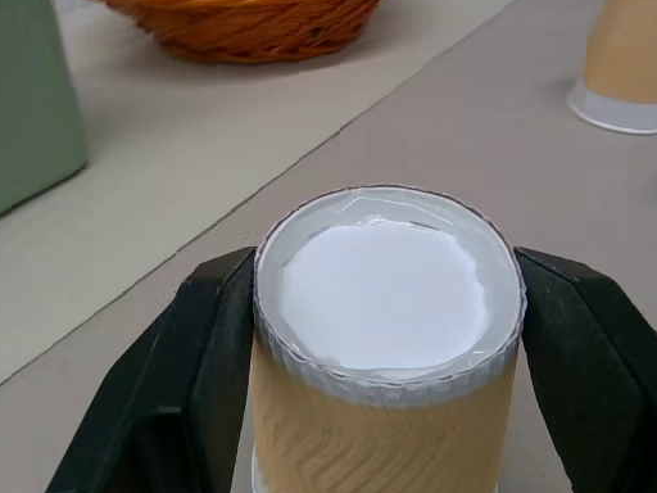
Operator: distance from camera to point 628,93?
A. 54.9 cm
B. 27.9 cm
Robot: B. 27.9 cm
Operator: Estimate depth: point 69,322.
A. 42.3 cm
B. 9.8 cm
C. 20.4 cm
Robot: C. 20.4 cm
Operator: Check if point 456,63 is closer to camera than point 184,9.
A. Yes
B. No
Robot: B. No
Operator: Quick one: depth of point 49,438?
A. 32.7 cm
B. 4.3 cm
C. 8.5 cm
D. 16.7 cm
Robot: D. 16.7 cm
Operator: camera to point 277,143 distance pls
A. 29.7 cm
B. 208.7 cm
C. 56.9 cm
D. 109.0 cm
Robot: A. 29.7 cm
